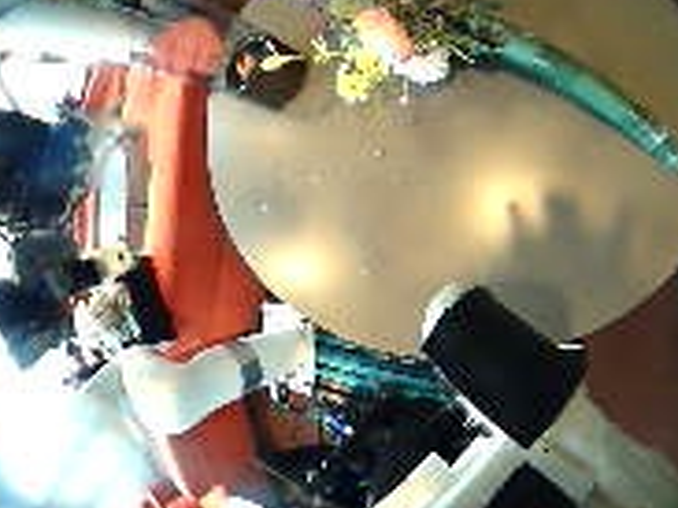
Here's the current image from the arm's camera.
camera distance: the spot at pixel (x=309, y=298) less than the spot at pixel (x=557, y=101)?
No.
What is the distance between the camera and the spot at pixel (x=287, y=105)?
Looks like 0.458m.
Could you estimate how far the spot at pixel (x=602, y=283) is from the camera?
Around 0.229m.
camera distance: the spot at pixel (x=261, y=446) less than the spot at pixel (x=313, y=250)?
No.
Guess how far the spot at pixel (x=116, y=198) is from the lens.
It's about 1.707m away.
